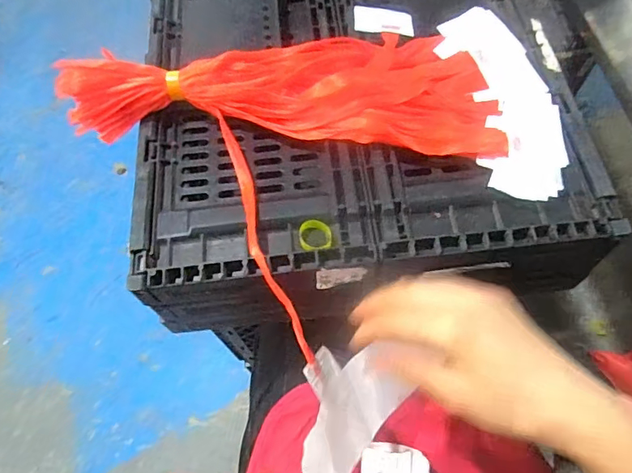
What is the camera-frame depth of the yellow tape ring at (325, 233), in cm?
39.9
